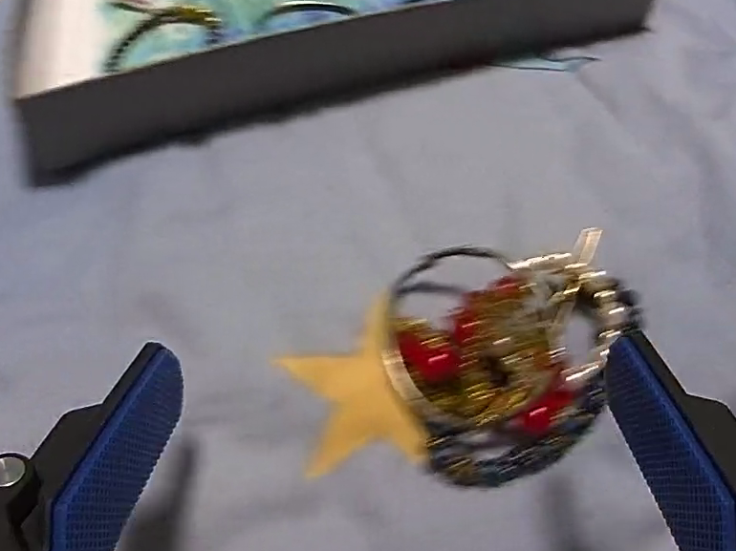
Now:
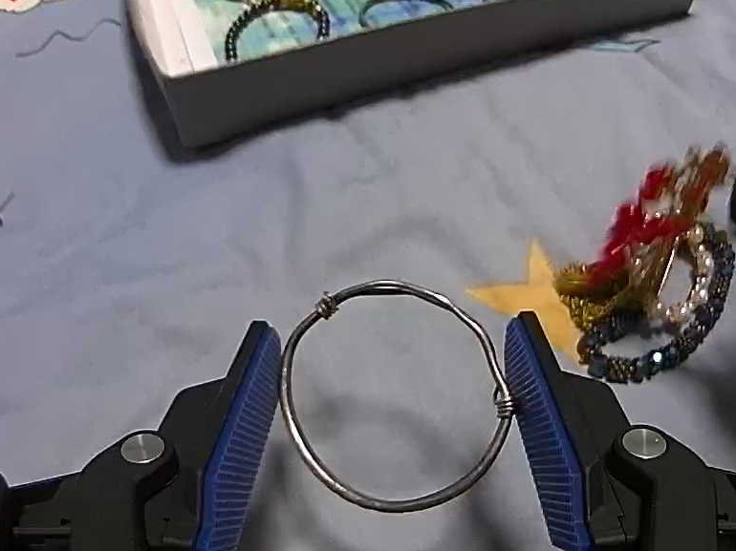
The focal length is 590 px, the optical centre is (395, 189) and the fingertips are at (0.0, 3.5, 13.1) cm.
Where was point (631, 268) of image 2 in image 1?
[492, 337]
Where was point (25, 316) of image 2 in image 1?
out of view
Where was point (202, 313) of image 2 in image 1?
[13, 351]
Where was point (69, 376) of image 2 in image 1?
out of view
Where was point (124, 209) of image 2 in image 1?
out of view
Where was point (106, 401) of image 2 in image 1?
out of view
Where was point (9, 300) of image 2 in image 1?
out of view
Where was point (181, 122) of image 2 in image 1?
[37, 143]
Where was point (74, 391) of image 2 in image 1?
out of view
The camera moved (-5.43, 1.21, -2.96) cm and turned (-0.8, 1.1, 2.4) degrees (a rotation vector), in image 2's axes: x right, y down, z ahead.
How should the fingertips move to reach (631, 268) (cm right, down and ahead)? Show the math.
Same point in image 1: (492, 337)
Lens distortion: too large to triangulate
Estimated depth ≈ 17.3 cm
Right of the camera ≈ 7.4 cm
Down from the camera ≈ 2.5 cm
Offset = (right, down, depth) - fingertips = (7.4, 2.5, 17.3) - (0.0, 3.5, 13.1) = (7.4, -1.0, 4.2) cm
Is that point where the fingertips would close? no
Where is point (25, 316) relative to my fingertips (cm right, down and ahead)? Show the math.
Same point in image 1: out of view, so can't triangulate
Estimated depth ≈ 15.6 cm
Right of the camera ≈ -11.7 cm
Down from the camera ≈ 4.0 cm
Offset = (right, down, depth) - fingertips = (-11.7, 4.0, 15.6) - (0.0, 3.5, 13.1) = (-11.7, 0.5, 2.5) cm
Is that point where the fingertips would close? no
